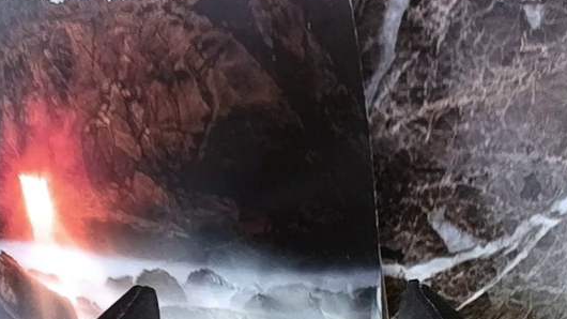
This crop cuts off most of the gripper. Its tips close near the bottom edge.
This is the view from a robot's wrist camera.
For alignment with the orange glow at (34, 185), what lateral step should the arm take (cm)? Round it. Left by 11 centimeters
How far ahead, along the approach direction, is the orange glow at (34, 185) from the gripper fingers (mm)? 54 millimeters
